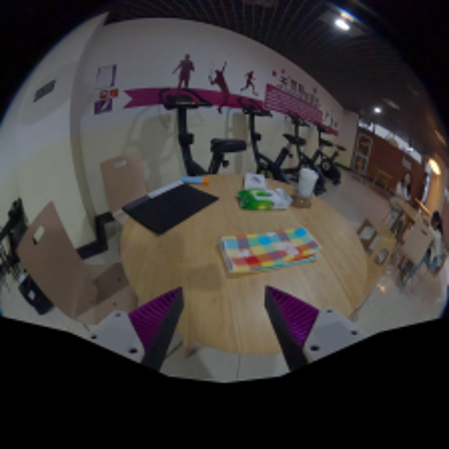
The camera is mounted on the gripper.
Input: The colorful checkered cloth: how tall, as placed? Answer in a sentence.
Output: Its top is 0.025 m up.
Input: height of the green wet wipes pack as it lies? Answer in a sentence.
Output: It stands 0.037 m high.
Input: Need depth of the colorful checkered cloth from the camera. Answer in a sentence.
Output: It's about 0.451 m away.
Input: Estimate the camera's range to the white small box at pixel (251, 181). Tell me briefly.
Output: Somewhere near 0.851 m.
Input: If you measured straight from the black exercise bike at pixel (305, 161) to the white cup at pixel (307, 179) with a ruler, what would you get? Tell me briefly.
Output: About 2.820 m, straight-line.
